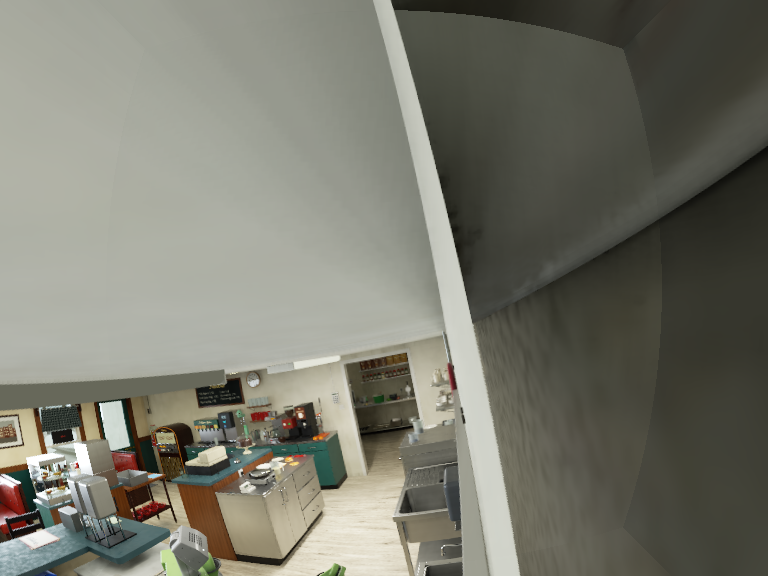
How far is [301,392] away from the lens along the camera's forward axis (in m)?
5.941

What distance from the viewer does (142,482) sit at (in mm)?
3515

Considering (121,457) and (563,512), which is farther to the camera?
(121,457)

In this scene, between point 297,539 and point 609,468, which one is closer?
point 609,468

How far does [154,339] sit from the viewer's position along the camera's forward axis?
0.248 metres

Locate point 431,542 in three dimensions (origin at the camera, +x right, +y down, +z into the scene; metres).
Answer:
(0.446, 2.387, 2.704)

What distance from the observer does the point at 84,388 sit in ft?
2.647

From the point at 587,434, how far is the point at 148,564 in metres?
2.805

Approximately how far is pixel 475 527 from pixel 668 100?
1.076ft

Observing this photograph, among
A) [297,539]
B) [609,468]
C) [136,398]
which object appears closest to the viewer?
[609,468]

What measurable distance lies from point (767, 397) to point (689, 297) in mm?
80

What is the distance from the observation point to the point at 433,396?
5.540m

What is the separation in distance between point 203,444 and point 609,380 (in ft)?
23.139

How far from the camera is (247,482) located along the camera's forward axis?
10.225ft

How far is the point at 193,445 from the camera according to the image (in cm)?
557.1

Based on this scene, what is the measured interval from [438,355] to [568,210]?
566.4 centimetres

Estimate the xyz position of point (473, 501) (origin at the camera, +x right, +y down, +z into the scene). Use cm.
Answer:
(9.3, 22.1, 31.2)

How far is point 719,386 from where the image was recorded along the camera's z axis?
130 millimetres

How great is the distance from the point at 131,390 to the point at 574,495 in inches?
52.72

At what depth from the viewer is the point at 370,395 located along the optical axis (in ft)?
28.846

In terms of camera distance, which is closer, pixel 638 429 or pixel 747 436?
pixel 747 436

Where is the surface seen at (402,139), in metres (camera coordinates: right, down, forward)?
(0.004, -0.029, 0.064)

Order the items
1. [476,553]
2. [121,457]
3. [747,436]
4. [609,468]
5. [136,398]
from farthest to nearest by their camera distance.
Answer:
[136,398]
[121,457]
[609,468]
[476,553]
[747,436]
